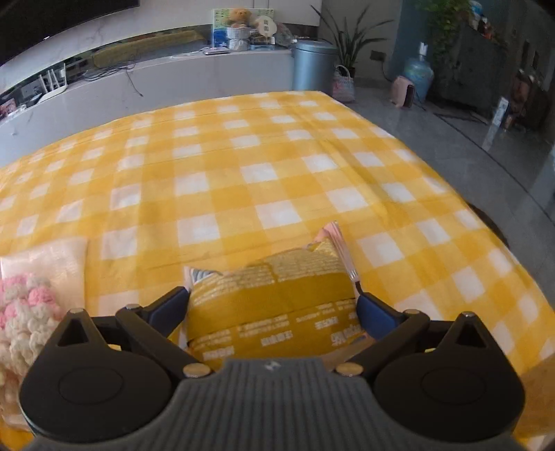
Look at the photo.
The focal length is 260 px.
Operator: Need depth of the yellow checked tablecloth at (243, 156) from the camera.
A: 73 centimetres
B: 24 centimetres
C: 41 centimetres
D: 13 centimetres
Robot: B
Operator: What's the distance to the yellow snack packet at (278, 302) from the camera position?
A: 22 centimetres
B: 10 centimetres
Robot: B
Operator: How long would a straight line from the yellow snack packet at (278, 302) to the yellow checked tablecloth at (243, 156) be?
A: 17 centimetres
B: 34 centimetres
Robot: A
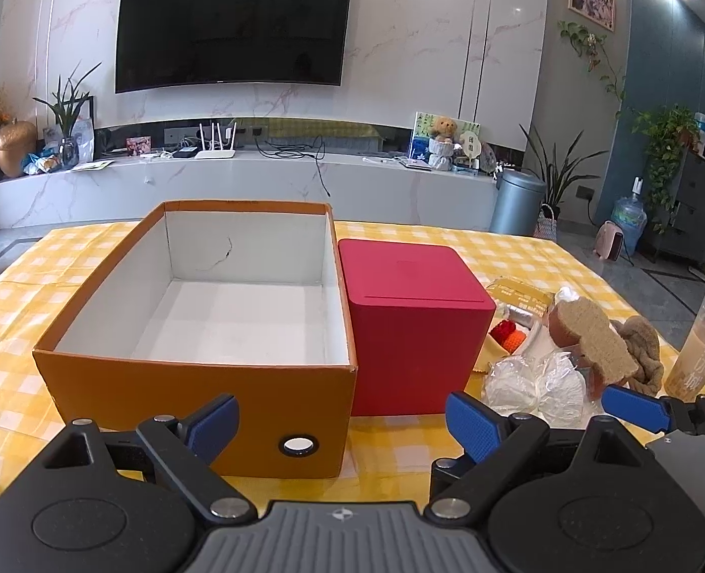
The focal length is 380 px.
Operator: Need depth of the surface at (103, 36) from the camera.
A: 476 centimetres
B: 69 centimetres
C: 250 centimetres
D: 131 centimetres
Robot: D
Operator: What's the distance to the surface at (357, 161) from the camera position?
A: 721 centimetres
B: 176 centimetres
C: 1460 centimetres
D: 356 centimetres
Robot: B
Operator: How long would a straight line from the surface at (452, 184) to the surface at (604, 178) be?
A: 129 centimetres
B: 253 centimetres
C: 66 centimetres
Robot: A
